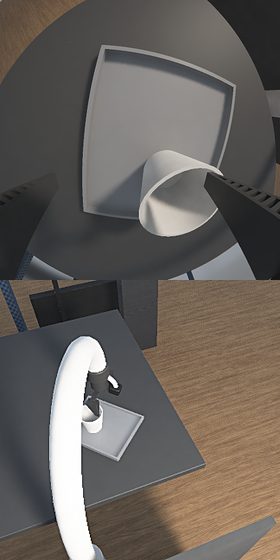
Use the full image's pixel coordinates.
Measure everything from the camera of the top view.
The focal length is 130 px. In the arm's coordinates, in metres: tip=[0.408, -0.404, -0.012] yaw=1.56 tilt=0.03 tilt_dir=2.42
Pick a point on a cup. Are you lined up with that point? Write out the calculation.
Cup: at (175, 195)
Going straight down, the gripper lands at: (129, 149)
Offset right in the picture ≈ 0.060 m
Offset up in the picture ≈ -0.058 m
Picture right, in the arm's axes = (cos(yaw), sin(yaw)) = (cos(1.56), sin(1.56)) = (0.011, 1.000)
Picture up, in the arm's axes = (-sin(yaw), cos(yaw)) = (-1.000, 0.011)
Move = offset right × picture right + offset up × picture up = 0.060 × (0.011, 1.000) + (-0.058) × (-1.000, 0.011) = (0.059, 0.059) m
Goal = tip + move = (0.408, -0.404) + (0.059, 0.059) = (0.467, -0.345) m
Length of the move = √(0.059² + 0.059²) = 0.083 m
Lined up (within 0.02 m)? 0.083 ≥ 0.02, so no
